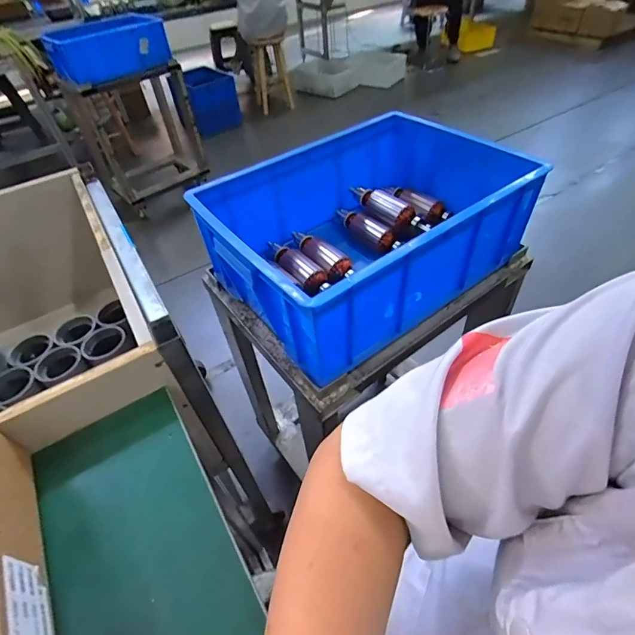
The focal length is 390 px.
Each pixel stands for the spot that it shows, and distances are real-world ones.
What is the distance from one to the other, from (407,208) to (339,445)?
539mm

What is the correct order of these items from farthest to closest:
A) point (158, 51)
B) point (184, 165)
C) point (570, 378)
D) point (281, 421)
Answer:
point (184, 165) > point (158, 51) > point (281, 421) > point (570, 378)

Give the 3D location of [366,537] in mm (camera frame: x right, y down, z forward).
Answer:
(29, 132, 234)

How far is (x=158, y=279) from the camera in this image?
2291 millimetres

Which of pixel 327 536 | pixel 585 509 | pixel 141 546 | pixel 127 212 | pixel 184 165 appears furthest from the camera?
pixel 184 165

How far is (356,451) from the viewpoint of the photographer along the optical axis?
0.248m

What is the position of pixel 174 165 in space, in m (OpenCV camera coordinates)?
(-0.867, -0.925, 2.384)

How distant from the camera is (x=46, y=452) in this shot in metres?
0.469

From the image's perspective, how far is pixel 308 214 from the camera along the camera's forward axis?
2.628 feet

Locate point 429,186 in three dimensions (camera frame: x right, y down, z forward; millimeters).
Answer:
(238, -279, 838)

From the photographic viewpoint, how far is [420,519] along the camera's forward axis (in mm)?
222

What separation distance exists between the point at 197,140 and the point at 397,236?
6.104 ft

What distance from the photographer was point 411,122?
2.519 ft

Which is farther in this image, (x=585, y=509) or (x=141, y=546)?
(x=141, y=546)

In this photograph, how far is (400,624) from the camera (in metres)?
0.382

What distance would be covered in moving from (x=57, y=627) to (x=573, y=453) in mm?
436

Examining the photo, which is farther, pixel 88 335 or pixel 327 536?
pixel 88 335

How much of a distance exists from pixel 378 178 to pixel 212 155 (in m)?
1.846

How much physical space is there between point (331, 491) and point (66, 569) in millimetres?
311

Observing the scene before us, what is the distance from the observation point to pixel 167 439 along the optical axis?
46.9 cm

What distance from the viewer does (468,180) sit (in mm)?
768

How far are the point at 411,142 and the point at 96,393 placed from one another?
71.8 centimetres

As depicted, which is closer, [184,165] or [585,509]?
[585,509]
